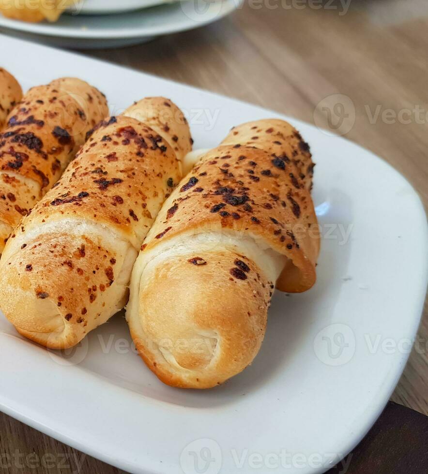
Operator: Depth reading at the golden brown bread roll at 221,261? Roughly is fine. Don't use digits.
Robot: Twenty-six centimetres.
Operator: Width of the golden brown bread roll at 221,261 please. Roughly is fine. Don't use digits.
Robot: Five centimetres.
